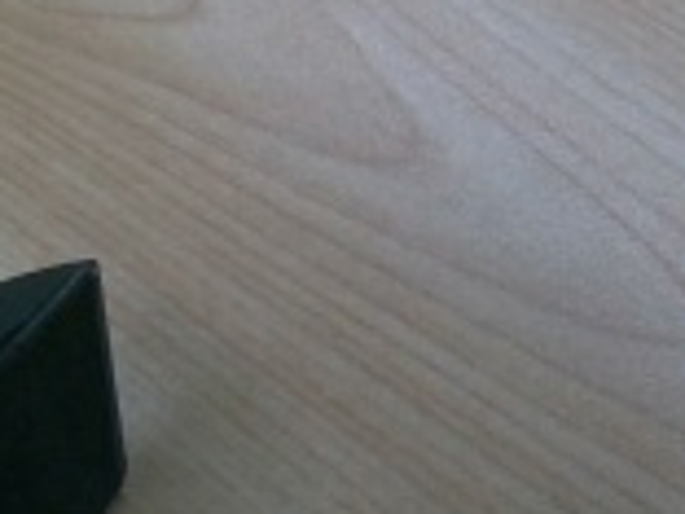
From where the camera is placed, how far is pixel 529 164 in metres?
0.11

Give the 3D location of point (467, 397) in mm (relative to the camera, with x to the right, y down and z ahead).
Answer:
(13, 15, 100)

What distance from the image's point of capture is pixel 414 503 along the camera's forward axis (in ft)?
0.32

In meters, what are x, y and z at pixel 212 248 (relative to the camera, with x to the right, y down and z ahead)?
(-0.014, -0.001, 0.112)

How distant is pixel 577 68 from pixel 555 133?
0.01 m

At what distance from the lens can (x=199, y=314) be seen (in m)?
0.11

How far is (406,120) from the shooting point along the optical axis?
11.5cm

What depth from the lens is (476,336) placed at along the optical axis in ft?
0.34

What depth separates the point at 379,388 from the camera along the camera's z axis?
102 mm

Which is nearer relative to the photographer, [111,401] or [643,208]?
[111,401]

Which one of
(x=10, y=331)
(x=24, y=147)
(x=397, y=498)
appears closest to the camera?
(x=10, y=331)

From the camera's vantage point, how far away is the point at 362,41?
12.1cm

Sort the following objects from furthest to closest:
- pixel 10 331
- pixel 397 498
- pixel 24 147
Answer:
1. pixel 24 147
2. pixel 397 498
3. pixel 10 331

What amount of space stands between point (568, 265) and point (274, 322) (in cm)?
3.3

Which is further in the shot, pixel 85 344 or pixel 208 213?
pixel 208 213

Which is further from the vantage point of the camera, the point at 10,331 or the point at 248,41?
the point at 248,41

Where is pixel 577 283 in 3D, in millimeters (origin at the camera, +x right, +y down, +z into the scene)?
(26, 3, 103)

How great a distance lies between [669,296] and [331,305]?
37mm

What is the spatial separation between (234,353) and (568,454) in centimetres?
3.7

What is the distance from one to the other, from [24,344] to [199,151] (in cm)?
4.8

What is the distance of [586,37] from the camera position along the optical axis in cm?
11.7

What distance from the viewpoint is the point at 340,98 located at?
118 mm

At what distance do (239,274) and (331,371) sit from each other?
1.6 cm
